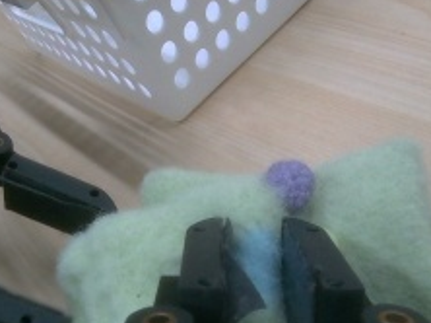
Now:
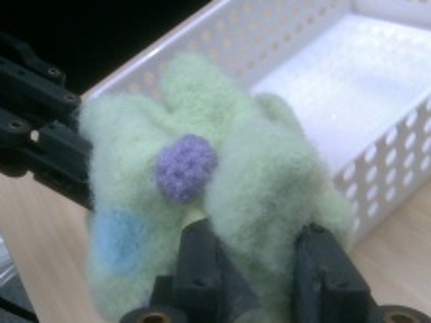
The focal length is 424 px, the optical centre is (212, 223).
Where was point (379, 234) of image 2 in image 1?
[275, 42]
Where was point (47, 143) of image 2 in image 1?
moved
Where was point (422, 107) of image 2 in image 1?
out of view
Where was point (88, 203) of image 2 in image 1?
moved
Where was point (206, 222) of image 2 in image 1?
moved
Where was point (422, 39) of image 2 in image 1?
out of view
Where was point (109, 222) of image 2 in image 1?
moved
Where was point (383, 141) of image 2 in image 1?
out of view
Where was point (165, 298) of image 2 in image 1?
on the gripper
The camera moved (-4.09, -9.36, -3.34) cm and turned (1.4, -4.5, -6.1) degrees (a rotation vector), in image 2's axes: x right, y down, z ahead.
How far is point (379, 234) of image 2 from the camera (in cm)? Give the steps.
Match in image 1: (275, 42)
Lens distortion: small
With the camera's turn undone = (275, 42) rotated by (-1.4, 4.5, 6.1) degrees = (327, 61)
Disparity in y = 61 - 234 = -173 px
Pixels from centre = 61 - 223 = -162 px
Depth = (focal length * move down - pixels from centre * move ahead) / disparity = (424 * (-9.36) - (-162) * (-3.34)) / (-173) = (-3968.64 - 541.08) / (-173) = -4509.72 / (-173) = 26.1 cm
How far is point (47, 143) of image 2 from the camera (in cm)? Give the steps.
Match in image 1: it moved, so can't triangulate
Depth ≈ 15.5 cm
